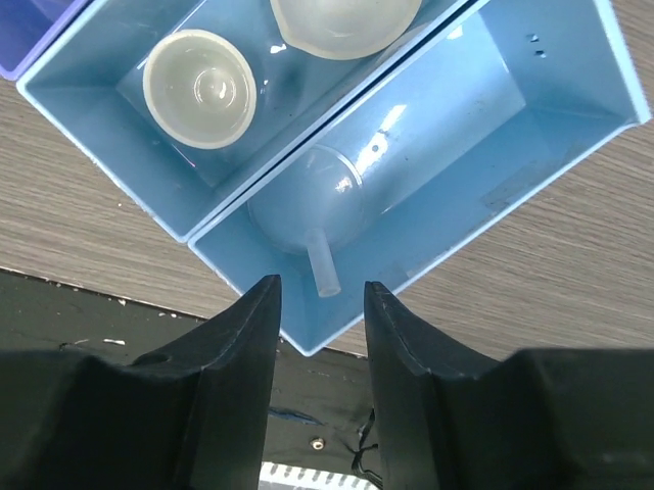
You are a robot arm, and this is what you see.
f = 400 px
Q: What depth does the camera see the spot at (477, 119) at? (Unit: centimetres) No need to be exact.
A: 21cm
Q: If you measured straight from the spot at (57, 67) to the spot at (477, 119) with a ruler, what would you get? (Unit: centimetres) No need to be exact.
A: 19cm
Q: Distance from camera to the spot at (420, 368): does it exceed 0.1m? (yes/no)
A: no
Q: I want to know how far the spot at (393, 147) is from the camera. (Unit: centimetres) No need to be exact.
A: 22cm
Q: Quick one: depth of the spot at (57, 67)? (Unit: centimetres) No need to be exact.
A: 13cm
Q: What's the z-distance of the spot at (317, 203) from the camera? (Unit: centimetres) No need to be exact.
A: 23cm
